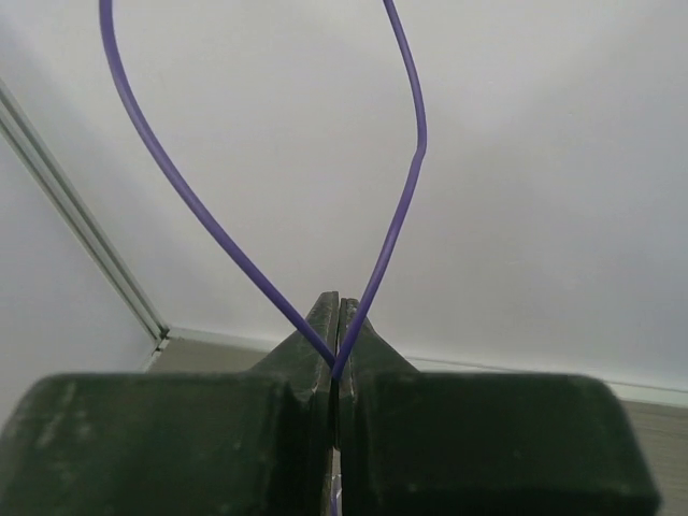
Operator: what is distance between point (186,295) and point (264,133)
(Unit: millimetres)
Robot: Around 404mm.
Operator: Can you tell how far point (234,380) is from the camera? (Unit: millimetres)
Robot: Around 35mm.
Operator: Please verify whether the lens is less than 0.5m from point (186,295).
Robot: No.
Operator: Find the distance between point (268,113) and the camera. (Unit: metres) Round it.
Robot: Around 0.49m.
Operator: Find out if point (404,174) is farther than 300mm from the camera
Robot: Yes.
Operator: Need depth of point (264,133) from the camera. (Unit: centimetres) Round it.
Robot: Around 51cm.
